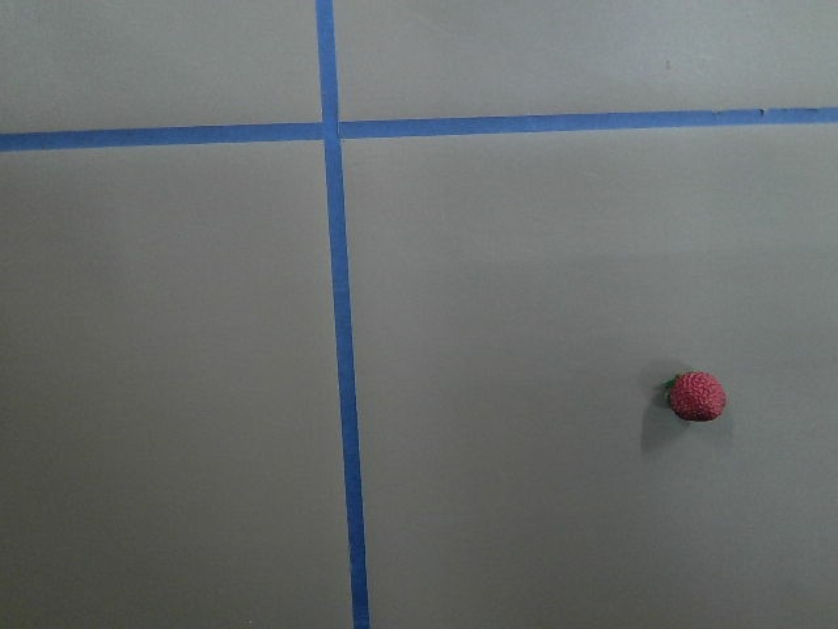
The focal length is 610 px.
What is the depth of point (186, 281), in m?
0.354
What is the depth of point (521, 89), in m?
0.362
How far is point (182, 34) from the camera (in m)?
0.345
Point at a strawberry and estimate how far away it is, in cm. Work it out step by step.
Location: (697, 399)
Edge pixels: (691, 372), (702, 421)
Span in pixels = √((702 − 691)² + (421 − 372)²) = 50 px
Real span ≈ 3.0 cm
Depth = focal length × real span / span in pixels = 610 × 3.0 / 50 = 36.6 cm
